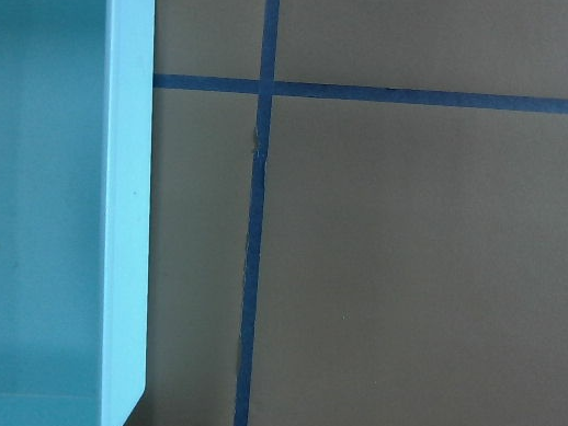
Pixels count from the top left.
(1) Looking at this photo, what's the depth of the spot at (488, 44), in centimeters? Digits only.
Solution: 36.5
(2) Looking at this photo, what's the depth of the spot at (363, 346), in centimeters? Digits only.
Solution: 36.2
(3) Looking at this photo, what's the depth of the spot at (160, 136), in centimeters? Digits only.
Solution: 37.1
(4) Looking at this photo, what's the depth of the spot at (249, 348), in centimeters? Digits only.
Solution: 36.5
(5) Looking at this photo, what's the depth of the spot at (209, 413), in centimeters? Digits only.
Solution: 36.5
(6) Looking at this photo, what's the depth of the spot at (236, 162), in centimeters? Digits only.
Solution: 36.9
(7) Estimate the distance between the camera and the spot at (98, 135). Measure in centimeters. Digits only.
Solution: 37.1
